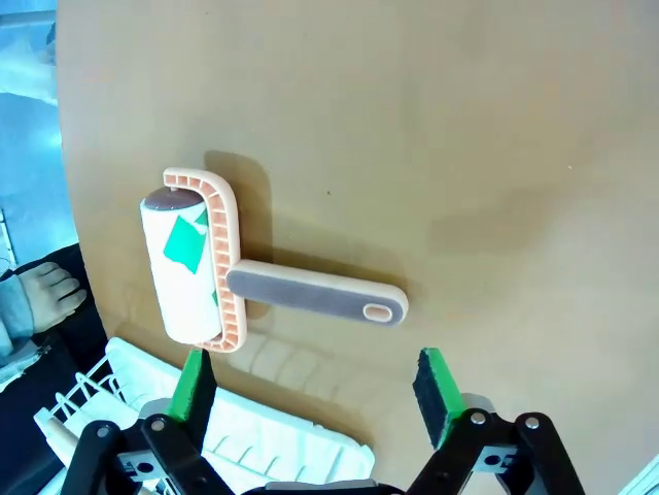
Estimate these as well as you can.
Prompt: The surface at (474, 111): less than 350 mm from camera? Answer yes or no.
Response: yes

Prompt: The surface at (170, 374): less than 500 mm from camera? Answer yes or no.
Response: yes

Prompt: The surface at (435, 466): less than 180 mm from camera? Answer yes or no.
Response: yes

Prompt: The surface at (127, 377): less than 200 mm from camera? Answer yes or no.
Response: no

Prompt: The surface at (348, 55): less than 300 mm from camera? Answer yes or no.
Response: yes

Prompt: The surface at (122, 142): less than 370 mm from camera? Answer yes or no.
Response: yes

